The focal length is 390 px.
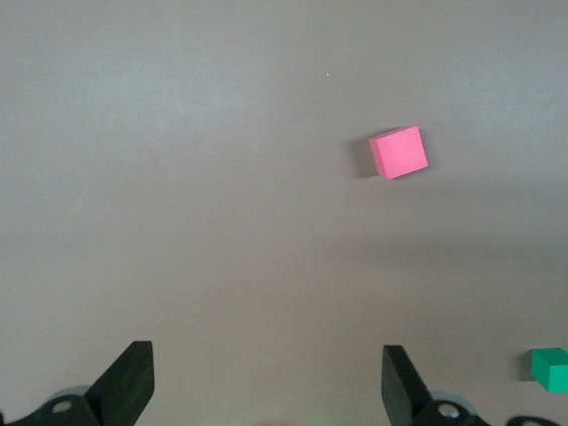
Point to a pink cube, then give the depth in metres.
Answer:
(399, 154), 0.543 metres

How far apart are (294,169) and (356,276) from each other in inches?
8.09

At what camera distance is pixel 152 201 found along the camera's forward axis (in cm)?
63.3

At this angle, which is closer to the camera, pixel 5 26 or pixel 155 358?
pixel 5 26

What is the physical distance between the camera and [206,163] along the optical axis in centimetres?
61.7

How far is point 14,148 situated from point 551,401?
1008mm

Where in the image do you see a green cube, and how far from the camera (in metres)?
(556, 369), 0.606 metres

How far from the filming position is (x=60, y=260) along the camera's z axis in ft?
2.169

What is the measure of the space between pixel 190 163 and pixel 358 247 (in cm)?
30.1

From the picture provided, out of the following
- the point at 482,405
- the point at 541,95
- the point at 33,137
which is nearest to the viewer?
the point at 541,95

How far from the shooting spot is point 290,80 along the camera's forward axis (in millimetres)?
586

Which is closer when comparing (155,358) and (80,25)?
(80,25)

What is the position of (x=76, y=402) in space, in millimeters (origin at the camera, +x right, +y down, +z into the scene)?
(-57, 52, 107)

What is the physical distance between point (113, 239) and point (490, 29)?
0.666 m

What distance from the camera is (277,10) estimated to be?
1.860ft

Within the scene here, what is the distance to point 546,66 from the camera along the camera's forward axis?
1.854 ft

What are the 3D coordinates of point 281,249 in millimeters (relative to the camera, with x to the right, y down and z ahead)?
(-3, 60, 639)

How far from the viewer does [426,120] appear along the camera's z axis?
58.8 cm

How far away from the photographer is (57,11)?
0.582 metres
